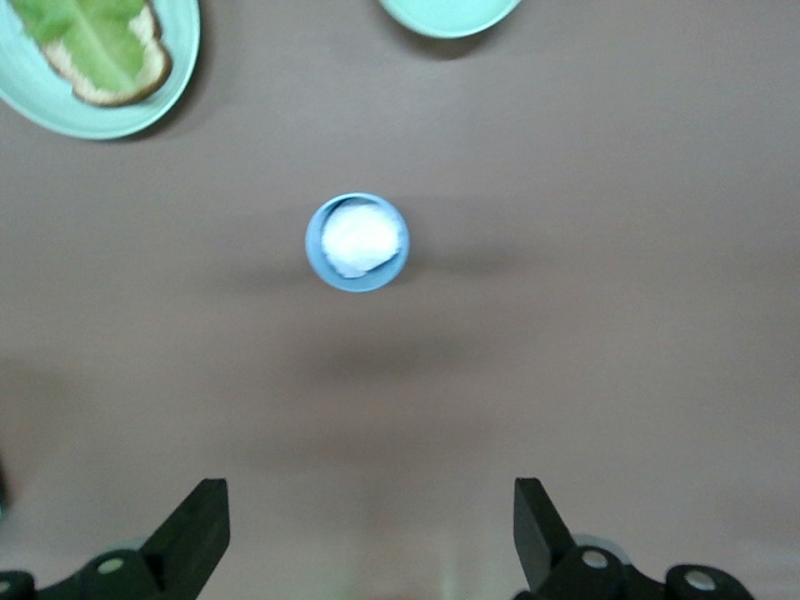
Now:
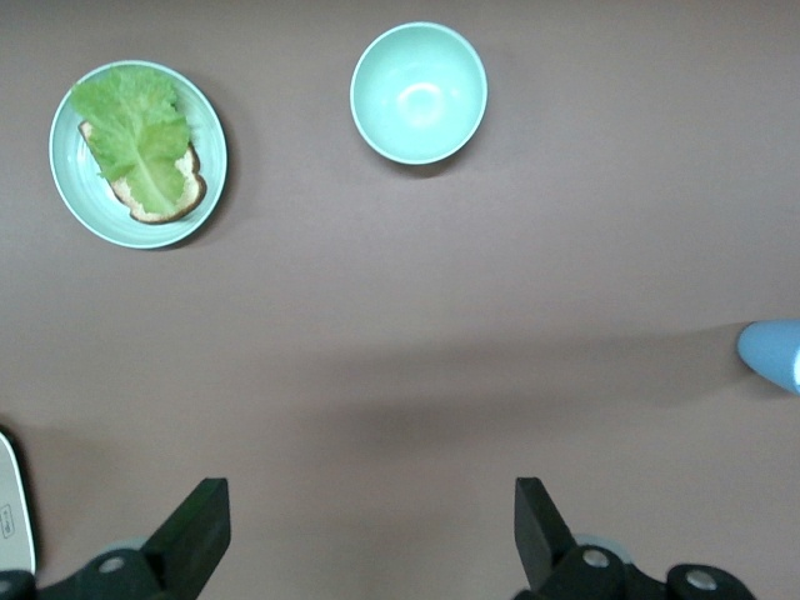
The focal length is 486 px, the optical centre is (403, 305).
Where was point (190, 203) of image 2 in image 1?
[153, 80]
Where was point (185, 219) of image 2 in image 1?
[148, 102]
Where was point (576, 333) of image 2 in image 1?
[608, 251]
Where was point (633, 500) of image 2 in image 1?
[647, 426]
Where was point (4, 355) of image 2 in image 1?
out of view
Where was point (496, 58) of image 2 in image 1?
out of view
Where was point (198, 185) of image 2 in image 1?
[161, 57]
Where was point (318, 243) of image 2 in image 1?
[316, 138]
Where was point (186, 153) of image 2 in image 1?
[143, 10]
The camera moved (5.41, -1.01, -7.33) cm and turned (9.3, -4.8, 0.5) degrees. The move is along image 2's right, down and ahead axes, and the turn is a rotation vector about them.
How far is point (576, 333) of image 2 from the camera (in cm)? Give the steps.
Match in image 1: (608, 251)
Lens distortion: small
With the camera's turn undone = (608, 251) rotated by (-9.3, 4.8, -0.5) degrees = (656, 328)
Disparity in x = 656 - 576 = 80 px
Pixels from centre = 656 - 403 = 253 px
Depth = (focal length × move right - pixels from centre × move ahead) / disparity = (486 × 5.41 - 253 × (-7.33)) / 80 = (2629.26 - (-1854.49)) / 80 = 4483.75 / 80 = 56.0 cm
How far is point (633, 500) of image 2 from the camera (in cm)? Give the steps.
Match in image 1: (647, 426)
Lens distortion: small
With the camera's turn undone = (647, 426) rotated by (-9.3, 4.8, -0.5) degrees = (718, 520)
Disparity in x = 718 - 633 = 85 px
Pixels from centre = 718 - 403 = 315 px
Depth = (focal length × move right - pixels from centre × move ahead) / disparity = (486 × 5.41 - 315 × (-7.33)) / 85 = (2629.26 - (-2308.95)) / 85 = 4938.21 / 85 = 58.1 cm
